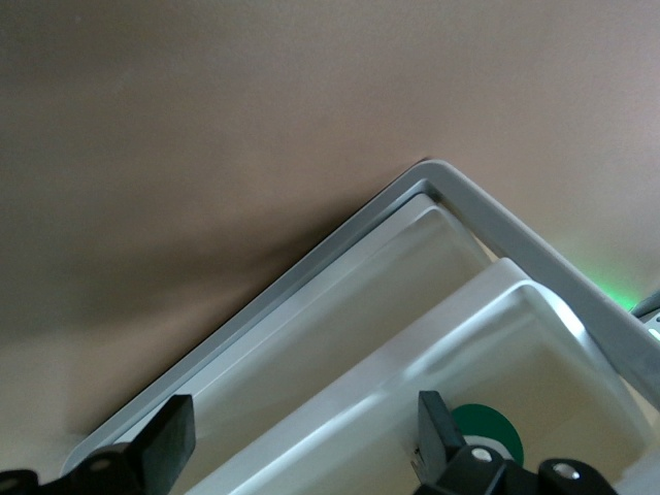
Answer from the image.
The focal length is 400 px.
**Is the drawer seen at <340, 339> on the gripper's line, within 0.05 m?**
Yes.

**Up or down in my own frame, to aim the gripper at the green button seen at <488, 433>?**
Down.

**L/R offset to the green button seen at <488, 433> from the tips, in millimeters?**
83 mm to the right.

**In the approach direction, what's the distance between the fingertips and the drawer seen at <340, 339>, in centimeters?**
3.8 cm.

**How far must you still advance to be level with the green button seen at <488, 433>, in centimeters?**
2.0 cm.

